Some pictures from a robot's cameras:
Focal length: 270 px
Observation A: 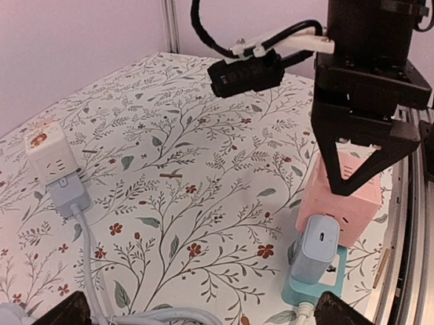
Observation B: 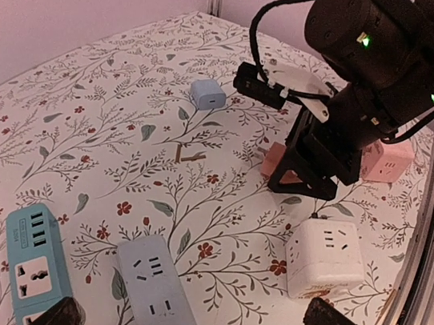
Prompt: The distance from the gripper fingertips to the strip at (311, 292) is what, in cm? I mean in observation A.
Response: Roughly 14.5cm

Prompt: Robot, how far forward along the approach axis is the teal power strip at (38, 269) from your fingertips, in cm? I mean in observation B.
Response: Roughly 8.7cm

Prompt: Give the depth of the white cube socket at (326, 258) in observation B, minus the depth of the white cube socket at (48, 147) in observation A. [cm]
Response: -9.7cm

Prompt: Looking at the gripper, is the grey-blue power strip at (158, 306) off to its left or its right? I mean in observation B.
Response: Left

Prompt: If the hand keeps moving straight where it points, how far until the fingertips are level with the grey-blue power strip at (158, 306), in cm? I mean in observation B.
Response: Roughly 7.3cm

